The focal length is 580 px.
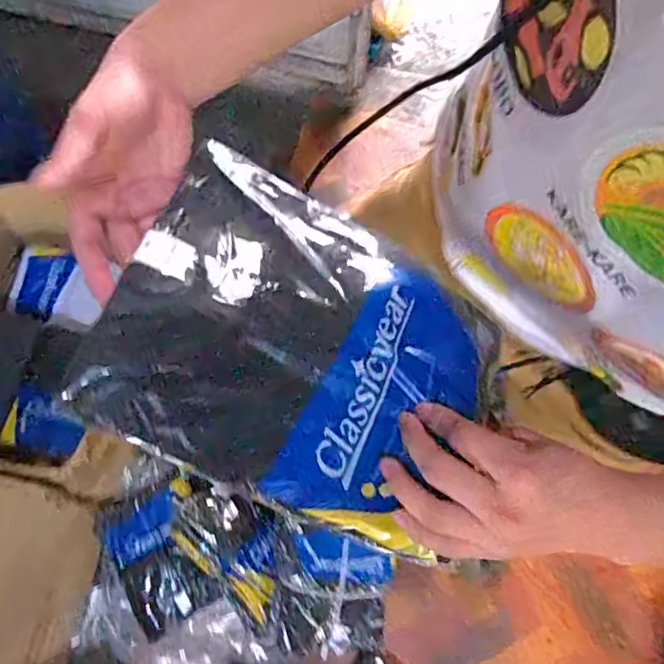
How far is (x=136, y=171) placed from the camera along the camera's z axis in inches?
15.11

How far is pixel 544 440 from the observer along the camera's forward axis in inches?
13.87

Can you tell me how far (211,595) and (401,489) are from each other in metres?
1.00

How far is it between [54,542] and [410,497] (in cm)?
116.3

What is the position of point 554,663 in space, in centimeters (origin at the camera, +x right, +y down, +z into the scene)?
(48.9, 74.3, 127.9)

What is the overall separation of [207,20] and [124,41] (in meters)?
0.05

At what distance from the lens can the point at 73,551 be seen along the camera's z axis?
4.026 feet

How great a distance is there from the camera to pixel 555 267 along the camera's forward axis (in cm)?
36.5

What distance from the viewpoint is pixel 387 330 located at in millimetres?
396

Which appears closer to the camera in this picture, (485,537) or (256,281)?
(485,537)

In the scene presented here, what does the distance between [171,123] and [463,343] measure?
25.1 cm

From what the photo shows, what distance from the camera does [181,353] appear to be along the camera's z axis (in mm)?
363

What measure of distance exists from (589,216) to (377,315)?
14.4 centimetres

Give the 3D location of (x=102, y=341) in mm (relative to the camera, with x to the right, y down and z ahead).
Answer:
(-142, 7, 346)

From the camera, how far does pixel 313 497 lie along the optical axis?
36.3 cm

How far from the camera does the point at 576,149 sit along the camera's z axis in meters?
0.28

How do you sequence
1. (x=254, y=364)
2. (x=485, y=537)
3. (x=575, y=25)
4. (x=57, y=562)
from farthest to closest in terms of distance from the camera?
(x=57, y=562)
(x=254, y=364)
(x=485, y=537)
(x=575, y=25)

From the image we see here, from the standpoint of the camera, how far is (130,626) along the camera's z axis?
1.16 metres

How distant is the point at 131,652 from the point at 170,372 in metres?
1.06

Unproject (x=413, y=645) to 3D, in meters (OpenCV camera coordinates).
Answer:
(0.170, 0.678, 1.218)

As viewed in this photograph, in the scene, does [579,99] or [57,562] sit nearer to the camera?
[579,99]

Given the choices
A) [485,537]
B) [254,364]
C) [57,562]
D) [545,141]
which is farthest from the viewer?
[57,562]

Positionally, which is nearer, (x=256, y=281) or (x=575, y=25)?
(x=575, y=25)
